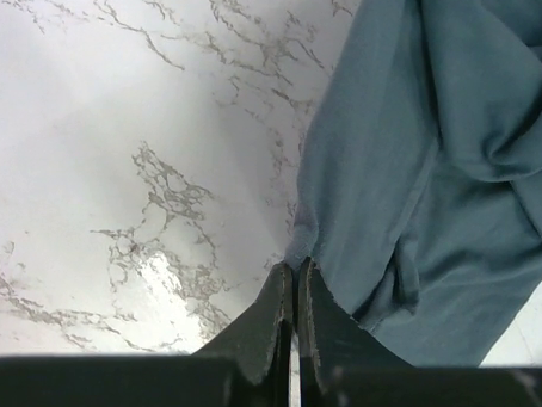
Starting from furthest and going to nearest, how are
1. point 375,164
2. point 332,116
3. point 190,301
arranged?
point 190,301, point 375,164, point 332,116

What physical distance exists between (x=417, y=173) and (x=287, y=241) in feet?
0.280

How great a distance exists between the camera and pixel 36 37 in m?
0.252

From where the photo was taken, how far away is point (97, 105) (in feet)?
0.846

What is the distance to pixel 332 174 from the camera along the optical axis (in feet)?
0.589

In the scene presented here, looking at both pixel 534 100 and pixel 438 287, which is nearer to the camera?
pixel 534 100

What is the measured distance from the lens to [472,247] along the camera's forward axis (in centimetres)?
28.4

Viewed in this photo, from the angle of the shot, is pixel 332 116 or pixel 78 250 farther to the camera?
pixel 78 250

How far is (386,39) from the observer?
0.203 meters

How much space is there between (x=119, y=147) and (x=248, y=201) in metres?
0.076

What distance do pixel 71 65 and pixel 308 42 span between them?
0.129 m

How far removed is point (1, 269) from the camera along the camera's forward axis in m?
0.259

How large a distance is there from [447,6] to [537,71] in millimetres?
62

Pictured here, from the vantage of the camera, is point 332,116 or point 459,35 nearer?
point 332,116

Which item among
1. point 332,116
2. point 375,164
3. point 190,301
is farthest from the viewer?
point 190,301

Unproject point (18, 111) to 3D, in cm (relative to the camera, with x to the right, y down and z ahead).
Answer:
(-13.2, -4.8, 25.4)

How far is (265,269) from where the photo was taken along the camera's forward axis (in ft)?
0.905

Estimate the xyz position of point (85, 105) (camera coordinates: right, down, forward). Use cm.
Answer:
(-9.9, -5.2, 25.7)

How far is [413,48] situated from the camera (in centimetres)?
27.0

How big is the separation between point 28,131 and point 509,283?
0.298 m

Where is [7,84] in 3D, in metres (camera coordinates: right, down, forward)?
(-0.136, -0.062, 0.252)

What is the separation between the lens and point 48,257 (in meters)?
0.262

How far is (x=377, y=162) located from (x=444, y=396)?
22.7 centimetres
